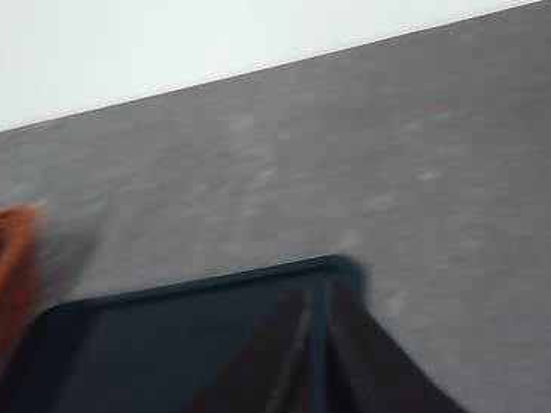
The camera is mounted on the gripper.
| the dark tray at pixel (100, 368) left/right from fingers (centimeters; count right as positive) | -14.7 |
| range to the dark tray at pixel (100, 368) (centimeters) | 47.4 |
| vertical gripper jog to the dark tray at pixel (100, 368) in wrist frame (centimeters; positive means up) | -24.5 |
